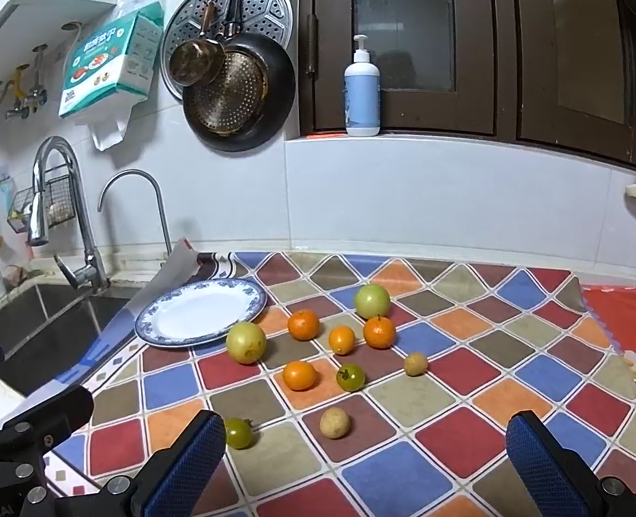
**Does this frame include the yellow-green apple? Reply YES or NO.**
YES

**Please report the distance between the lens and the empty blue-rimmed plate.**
20.9 inches

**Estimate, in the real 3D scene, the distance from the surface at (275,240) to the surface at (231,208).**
4.4 inches

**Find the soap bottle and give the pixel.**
(362,91)

